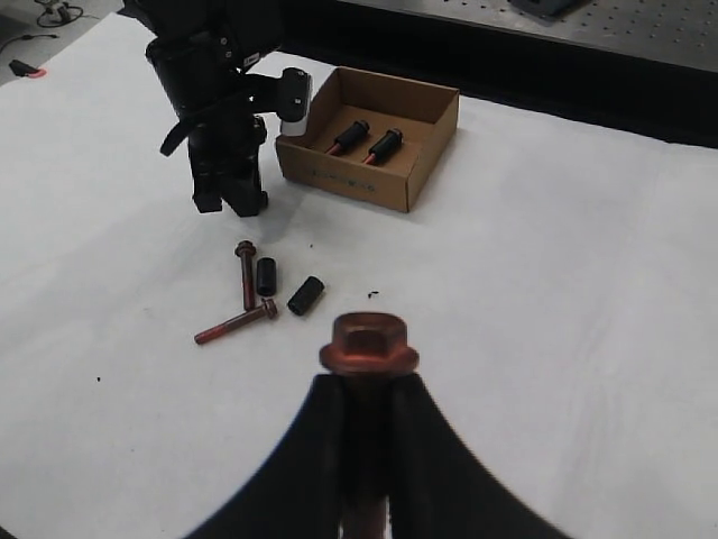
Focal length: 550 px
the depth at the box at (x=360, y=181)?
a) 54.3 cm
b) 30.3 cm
a
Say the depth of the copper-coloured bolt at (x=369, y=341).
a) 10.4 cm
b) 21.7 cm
a
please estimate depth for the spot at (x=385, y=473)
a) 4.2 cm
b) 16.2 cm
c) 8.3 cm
c
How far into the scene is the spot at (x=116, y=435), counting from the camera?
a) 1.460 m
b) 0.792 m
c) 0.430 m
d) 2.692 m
c
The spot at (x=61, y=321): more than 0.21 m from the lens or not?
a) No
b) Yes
b
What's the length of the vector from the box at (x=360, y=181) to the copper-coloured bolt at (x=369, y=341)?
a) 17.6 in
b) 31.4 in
a
